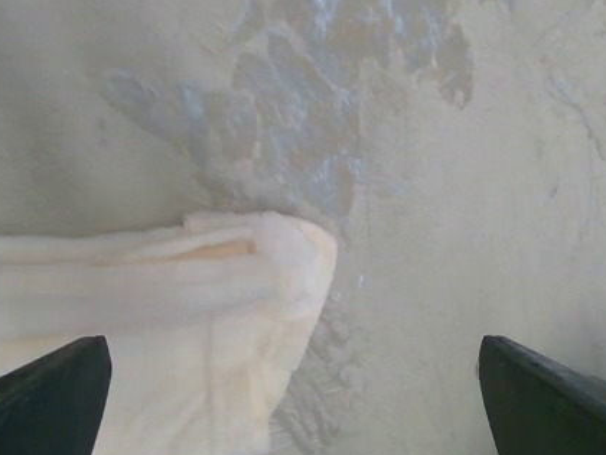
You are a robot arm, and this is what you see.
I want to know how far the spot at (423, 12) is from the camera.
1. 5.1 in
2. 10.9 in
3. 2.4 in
2
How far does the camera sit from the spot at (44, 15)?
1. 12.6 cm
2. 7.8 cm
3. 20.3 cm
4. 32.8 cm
3
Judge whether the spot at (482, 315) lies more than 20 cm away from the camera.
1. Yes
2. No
1
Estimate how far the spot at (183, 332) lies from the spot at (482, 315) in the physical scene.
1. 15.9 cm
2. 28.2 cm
1
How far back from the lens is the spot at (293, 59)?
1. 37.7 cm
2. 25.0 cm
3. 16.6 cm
2
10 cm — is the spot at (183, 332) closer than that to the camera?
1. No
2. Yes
1
